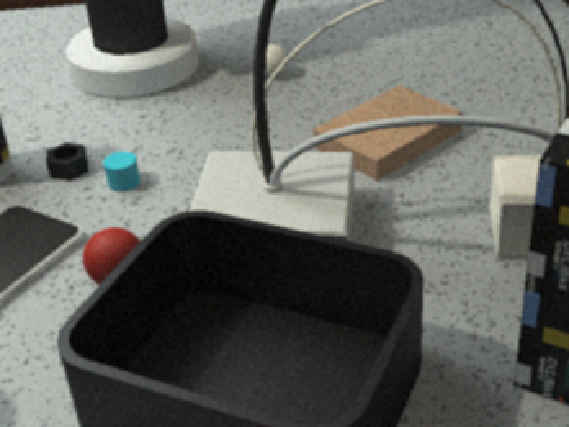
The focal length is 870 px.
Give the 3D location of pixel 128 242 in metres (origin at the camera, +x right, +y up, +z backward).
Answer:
(-0.107, -0.020, -0.606)

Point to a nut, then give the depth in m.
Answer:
(67, 161), 0.738 m

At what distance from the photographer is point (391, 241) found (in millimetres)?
649

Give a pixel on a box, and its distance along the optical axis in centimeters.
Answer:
[391, 143], 72.3 centimeters

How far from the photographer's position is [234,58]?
3.021 ft

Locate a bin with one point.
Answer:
[249, 350]

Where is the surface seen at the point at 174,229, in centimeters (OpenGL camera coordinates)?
(-7.2, -1.0, -57.3)

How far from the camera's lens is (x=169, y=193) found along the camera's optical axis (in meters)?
0.72

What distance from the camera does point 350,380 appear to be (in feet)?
1.76

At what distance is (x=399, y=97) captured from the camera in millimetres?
787

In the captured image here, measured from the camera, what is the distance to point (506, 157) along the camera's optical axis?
2.093 ft

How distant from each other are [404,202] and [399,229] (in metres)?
0.04

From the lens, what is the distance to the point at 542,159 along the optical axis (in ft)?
1.42

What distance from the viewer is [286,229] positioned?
55.5 centimetres
